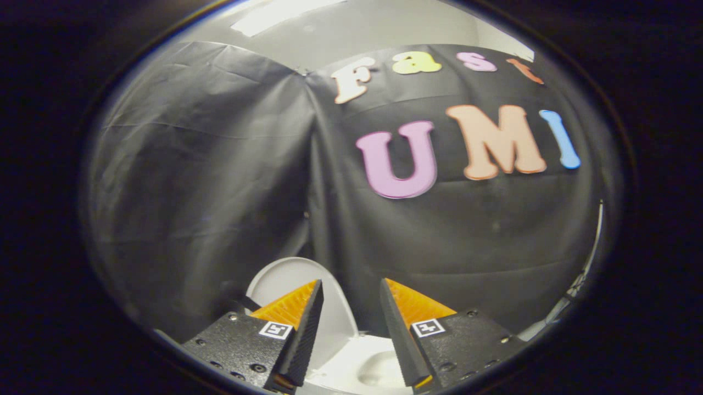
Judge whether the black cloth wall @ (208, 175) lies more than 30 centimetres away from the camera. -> Yes
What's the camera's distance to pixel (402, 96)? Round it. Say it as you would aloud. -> Sixty-two centimetres
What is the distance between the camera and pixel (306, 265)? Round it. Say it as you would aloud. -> Forty-seven centimetres
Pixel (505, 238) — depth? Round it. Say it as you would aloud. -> Forty-four centimetres
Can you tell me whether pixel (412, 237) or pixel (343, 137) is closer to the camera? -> Pixel (412, 237)
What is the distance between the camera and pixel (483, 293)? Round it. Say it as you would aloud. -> Forty-four centimetres
